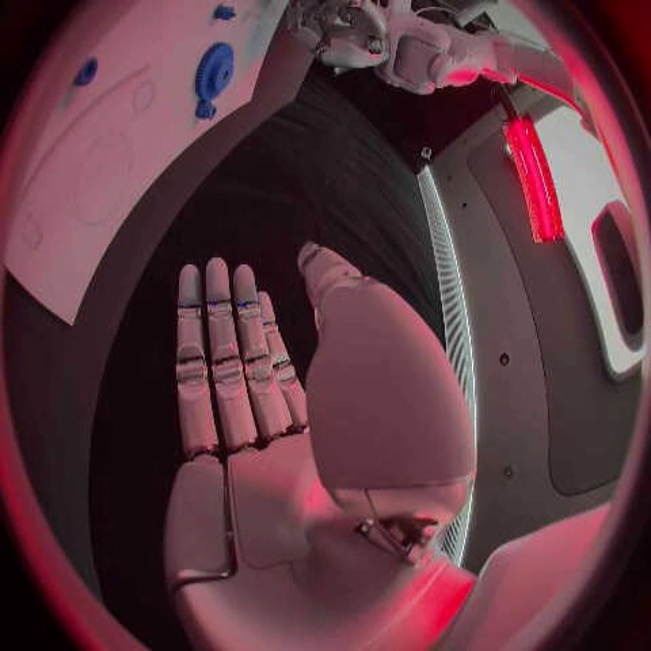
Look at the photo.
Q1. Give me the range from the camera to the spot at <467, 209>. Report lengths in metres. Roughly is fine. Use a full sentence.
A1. The distance between the lens and the spot at <467, 209> is 1.44 m.

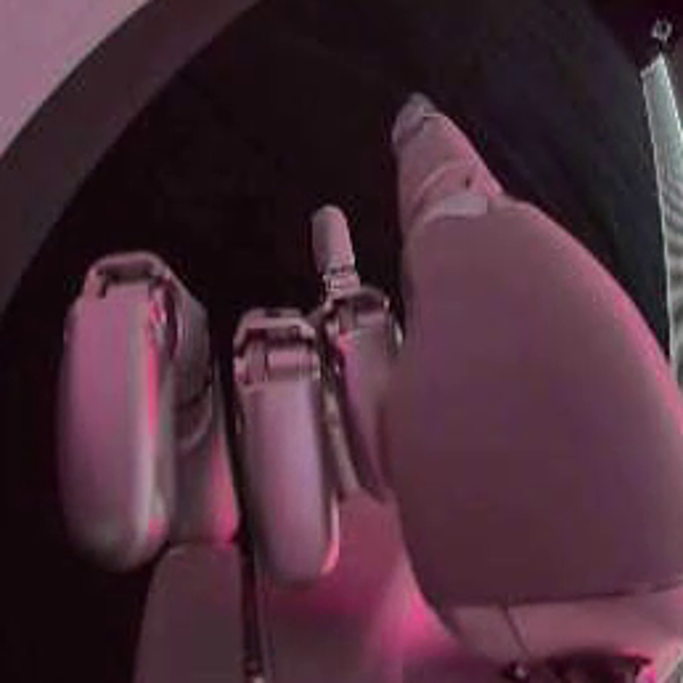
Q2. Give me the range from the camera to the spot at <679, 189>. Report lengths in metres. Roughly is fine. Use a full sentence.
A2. The distance between the lens and the spot at <679, 189> is 1.24 m.

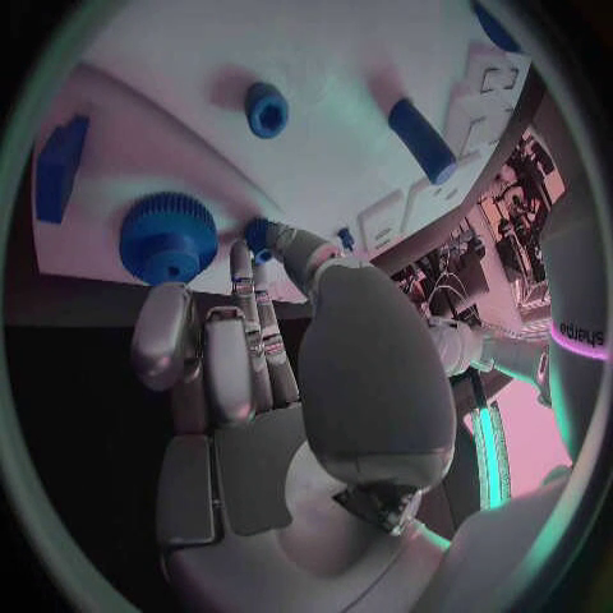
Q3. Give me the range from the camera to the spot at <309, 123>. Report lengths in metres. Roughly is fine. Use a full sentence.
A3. The distance between the lens and the spot at <309, 123> is 0.06 m.

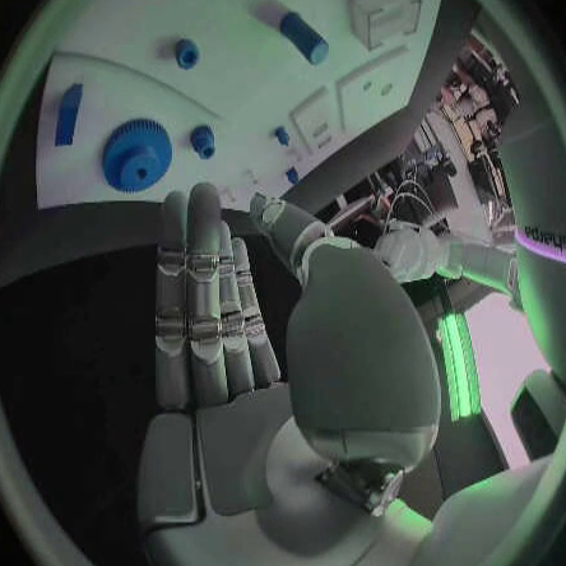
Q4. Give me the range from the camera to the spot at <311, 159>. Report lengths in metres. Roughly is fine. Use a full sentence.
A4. The distance between the lens and the spot at <311, 159> is 0.30 m.

